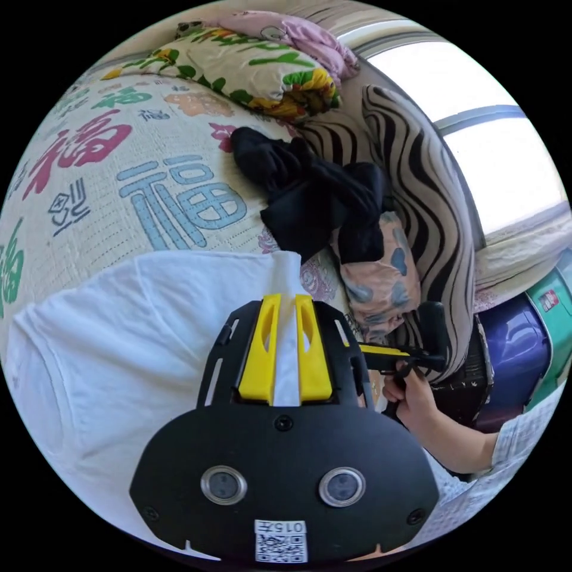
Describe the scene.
A hand-held gripper with yellow jaws is pinching a white garment over a bed covered with a quilted, character-patterned spread. Dark clothing, a floral pillow and striped fabric lie further back. Bright windows and some colored containers are at the right.
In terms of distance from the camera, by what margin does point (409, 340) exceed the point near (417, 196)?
8.8 cm
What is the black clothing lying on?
The black clothing is lying on the bed, next to the striped fabric.
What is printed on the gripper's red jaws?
The jaws are yellow, with no visible print.
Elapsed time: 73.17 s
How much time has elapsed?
73.17 s
